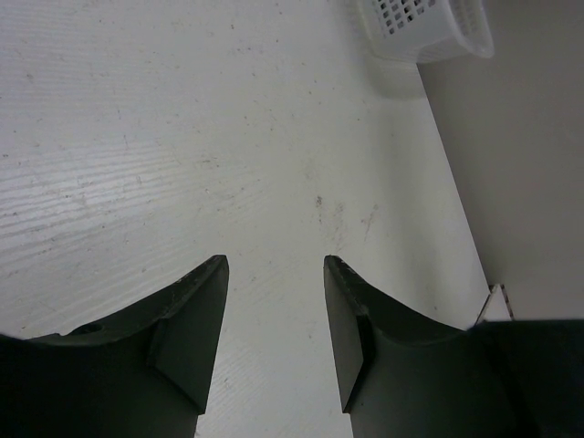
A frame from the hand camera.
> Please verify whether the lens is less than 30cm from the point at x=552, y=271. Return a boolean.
false
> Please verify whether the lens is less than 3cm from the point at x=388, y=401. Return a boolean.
false
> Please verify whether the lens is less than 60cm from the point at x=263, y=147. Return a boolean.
true
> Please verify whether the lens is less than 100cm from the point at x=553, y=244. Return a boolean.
true
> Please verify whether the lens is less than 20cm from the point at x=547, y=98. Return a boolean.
false
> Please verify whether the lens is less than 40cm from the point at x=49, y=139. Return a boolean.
true
